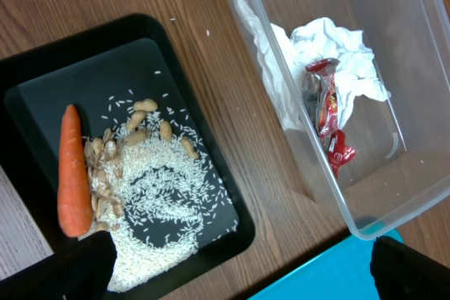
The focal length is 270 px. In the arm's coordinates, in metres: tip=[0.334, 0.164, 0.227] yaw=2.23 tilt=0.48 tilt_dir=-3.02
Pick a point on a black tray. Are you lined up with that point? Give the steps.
Black tray: pixel (23, 148)
Spot straight below the gripper: (193, 170)
Gap right in the picture ~ -0.173 m
Gap up in the picture ~ 0.025 m
Picture right, in the arm's axes = (cos(yaw), sin(yaw)) = (cos(2.23), sin(2.23)) = (-0.612, 0.790)
Picture up, in the arm's axes = (-sin(yaw), cos(yaw)) = (-0.790, -0.612)
Move = gap right * picture right + gap up * picture up = -0.173 * (-0.612, 0.790) + 0.025 * (-0.790, -0.612) = (0.086, -0.152) m
Goal = tip + move = (0.334, 0.164) + (0.086, -0.152) = (0.420, 0.012) m
Length of the move = sqrt(0.086**2 + (-0.152)**2) = 0.175 m
Lined up (within 0.02 m)? 0.175 >= 0.02, so no
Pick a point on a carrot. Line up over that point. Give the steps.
Carrot: pixel (75, 213)
Spot straight below the gripper: (193, 170)
Gap right in the picture ~ -0.118 m
Gap up in the picture ~ -0.039 m
Picture right, in the arm's axes = (cos(yaw), sin(yaw)) = (cos(2.23), sin(2.23)) = (-0.612, 0.790)
Picture up, in the arm's axes = (-sin(yaw), cos(yaw)) = (-0.790, -0.612)
Move = gap right * picture right + gap up * picture up = -0.118 * (-0.612, 0.790) + (-0.039) * (-0.790, -0.612) = (0.103, -0.069) m
Goal = tip + move = (0.334, 0.164) + (0.103, -0.069) = (0.437, 0.095) m
Length of the move = sqrt(0.103**2 + (-0.069)**2) = 0.124 m
Lined up before the move (within 0.02 m)? 0.124 >= 0.02, so no
